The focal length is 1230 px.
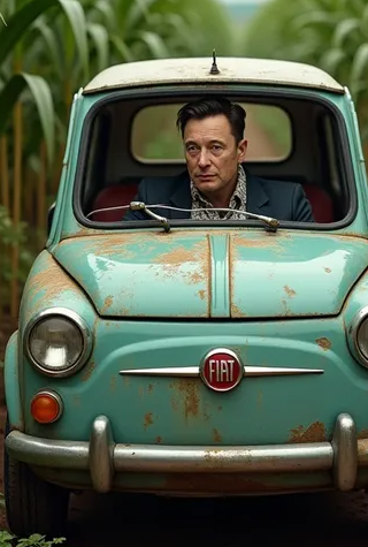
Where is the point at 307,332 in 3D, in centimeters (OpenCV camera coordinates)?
(35, 17, 351)

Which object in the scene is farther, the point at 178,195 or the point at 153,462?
the point at 178,195

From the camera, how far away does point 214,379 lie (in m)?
3.45

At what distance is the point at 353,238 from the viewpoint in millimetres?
4074

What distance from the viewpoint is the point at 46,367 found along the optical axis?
352 cm

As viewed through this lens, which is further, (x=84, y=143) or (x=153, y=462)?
(x=84, y=143)

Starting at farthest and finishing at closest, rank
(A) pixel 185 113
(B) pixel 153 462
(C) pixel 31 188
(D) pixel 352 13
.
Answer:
1. (D) pixel 352 13
2. (C) pixel 31 188
3. (A) pixel 185 113
4. (B) pixel 153 462

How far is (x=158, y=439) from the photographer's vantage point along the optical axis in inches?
138

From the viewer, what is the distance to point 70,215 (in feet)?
13.9

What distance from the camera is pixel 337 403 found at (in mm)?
3495

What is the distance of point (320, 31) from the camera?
38.7ft

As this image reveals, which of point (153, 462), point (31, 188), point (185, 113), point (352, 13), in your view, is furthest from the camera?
point (352, 13)

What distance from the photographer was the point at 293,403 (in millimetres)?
3480

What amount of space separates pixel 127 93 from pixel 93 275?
90 cm

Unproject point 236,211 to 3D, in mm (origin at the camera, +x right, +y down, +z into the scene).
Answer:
(172, -205, 4035)

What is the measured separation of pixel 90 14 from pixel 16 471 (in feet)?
16.0

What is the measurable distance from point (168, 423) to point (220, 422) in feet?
0.48

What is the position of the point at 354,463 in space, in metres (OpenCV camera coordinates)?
(0.48, 0.53, 3.45)

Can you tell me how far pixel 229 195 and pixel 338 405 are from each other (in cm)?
113

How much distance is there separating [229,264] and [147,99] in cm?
100

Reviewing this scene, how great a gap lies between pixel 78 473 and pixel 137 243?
0.79 m

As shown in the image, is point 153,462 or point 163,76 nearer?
point 153,462

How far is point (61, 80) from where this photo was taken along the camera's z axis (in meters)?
7.44
